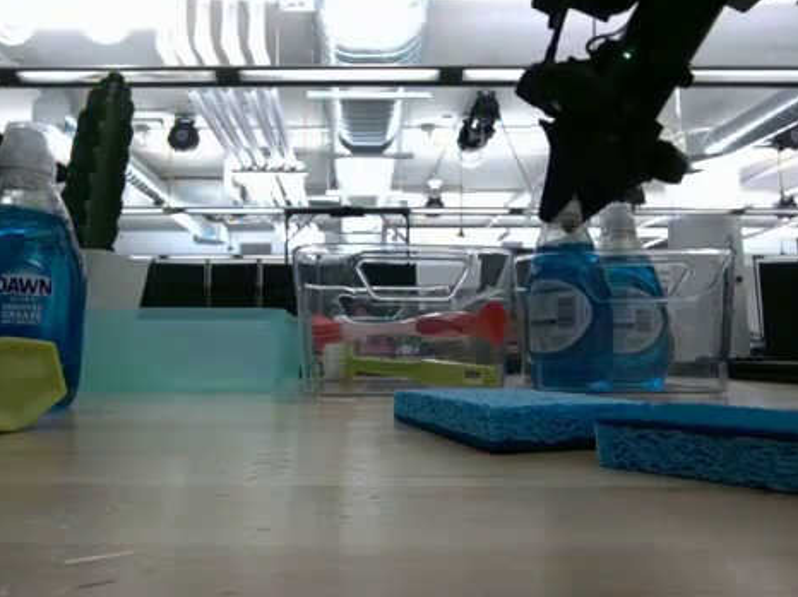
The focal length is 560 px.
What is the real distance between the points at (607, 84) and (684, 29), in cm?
5.9
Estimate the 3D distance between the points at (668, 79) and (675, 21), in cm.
3.9
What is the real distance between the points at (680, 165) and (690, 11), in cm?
12.3
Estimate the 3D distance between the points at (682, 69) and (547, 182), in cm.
12.3
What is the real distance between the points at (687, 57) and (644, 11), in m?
0.047
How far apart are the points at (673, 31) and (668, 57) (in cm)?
2.0
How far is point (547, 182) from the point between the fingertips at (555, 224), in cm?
4.1
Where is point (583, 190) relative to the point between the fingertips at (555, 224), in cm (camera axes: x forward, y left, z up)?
0.8, -2.6, 3.0
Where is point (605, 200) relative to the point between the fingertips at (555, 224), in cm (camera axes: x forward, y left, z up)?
-1.0, -3.8, 1.9
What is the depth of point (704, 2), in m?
0.398
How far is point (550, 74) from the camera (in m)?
0.390
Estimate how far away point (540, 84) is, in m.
0.395
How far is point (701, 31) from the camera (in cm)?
40.7
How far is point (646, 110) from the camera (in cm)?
41.7
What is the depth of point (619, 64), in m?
0.422
